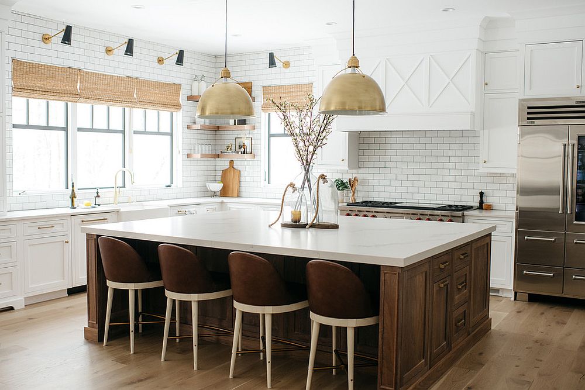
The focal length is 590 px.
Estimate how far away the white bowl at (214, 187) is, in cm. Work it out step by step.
Opposite edges: (206, 186), (222, 186)
Physical size ≈ 24.2 cm
Size in the image = 222 - 206 = 16 px
Depth = focal length × physical size / size in the image = 590 × 24.2 / 16 = 892.4 cm
